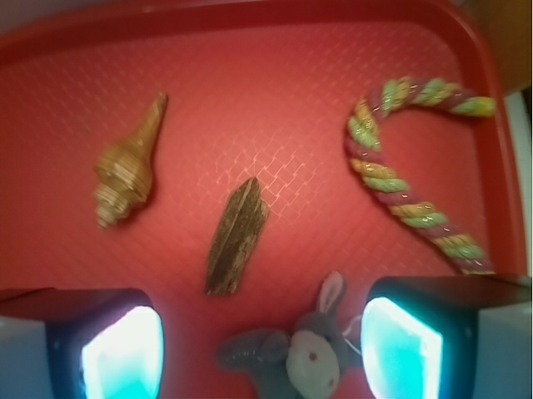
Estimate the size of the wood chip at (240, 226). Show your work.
Actual size ≈ 6.6 cm
Edges: (212, 294), (258, 183)
Size in the image = sqrt((258 - 212)^2 + (294 - 183)^2) = 120 px
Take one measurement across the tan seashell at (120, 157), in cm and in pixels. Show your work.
Actual size ≈ 2.5 cm
Edges: (102, 154), (150, 163)
Size in the image = sqrt((150 - 102)^2 + (163 - 154)^2) = 49 px
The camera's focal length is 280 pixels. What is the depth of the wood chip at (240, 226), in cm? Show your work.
Depth = focal length * actual size / size in the image = 280 * 6.6 / 120 = 15.4 cm
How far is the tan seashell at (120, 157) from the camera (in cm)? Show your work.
Depth = focal length * actual size / size in the image = 280 * 2.5 / 49 = 14.3 cm
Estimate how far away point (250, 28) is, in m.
0.172
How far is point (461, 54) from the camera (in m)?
0.167
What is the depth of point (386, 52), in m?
0.170
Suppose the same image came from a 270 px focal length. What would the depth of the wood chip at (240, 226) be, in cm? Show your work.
Depth = focal length * actual size / size in the image = 270 * 6.6 / 120 = 14.8 cm
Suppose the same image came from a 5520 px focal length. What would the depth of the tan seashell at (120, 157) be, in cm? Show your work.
Depth = focal length * actual size / size in the image = 5520 * 2.5 / 49 = 281.6 cm
